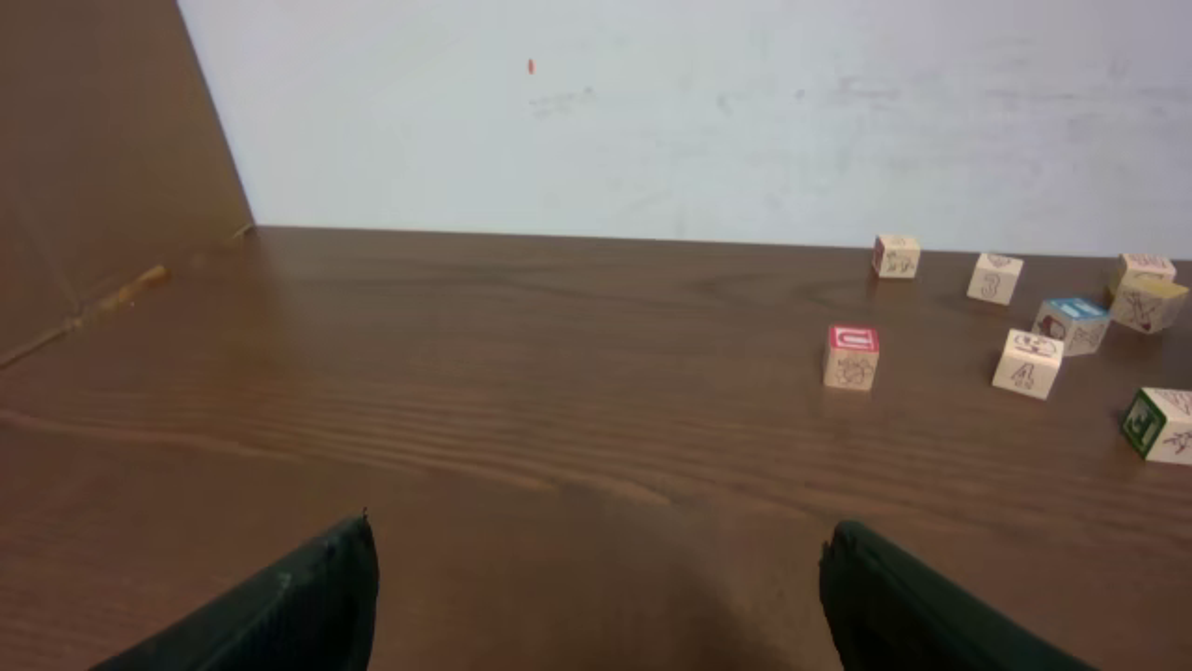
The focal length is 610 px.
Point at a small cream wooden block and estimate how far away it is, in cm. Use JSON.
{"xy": [1032, 353], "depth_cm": 37.1}
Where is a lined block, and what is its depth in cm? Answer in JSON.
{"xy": [850, 355], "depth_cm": 38.1}
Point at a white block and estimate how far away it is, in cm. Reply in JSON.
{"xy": [896, 248], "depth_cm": 51.0}
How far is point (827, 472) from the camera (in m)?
0.33
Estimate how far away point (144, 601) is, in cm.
27.7
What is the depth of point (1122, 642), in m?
0.24
